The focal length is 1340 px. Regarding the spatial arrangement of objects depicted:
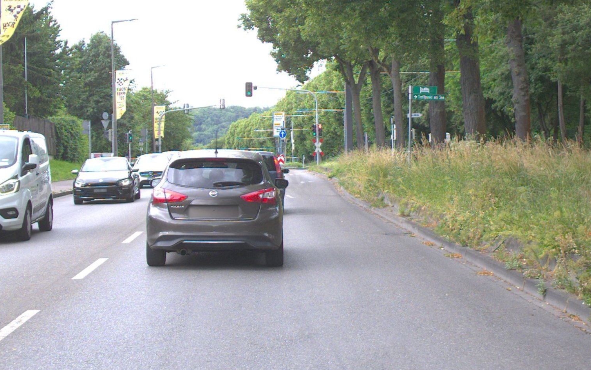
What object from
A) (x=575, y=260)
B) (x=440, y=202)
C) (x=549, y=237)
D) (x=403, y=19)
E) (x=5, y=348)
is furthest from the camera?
(x=403, y=19)

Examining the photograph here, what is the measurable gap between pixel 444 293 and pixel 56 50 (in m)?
66.2

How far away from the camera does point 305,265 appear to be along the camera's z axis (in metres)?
17.9

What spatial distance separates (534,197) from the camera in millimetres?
21095

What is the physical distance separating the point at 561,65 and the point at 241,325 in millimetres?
65630

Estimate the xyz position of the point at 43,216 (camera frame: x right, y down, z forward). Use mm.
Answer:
(-4487, 559, 23818)

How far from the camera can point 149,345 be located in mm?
10485

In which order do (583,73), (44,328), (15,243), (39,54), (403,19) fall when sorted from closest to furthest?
(44,328) < (15,243) < (403,19) < (583,73) < (39,54)

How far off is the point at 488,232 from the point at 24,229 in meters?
8.51

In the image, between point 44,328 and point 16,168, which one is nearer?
point 44,328

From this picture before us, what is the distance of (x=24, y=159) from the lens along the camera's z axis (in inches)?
957

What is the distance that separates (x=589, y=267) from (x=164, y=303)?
4.16 metres

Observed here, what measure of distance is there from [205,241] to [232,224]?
39cm

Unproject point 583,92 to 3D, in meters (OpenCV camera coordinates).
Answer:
(16.45, -5.27, 76.92)

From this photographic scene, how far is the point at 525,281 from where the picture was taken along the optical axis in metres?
15.3

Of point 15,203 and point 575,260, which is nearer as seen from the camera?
point 575,260

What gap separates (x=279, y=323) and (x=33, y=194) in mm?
12375

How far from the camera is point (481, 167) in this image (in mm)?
25909

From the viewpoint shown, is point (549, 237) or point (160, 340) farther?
point (549, 237)

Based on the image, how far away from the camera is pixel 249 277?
16143 millimetres

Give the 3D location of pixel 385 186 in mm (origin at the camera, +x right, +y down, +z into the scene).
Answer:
(2464, 41, 36984)

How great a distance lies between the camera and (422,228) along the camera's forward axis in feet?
82.4

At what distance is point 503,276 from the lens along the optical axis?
53.7 feet
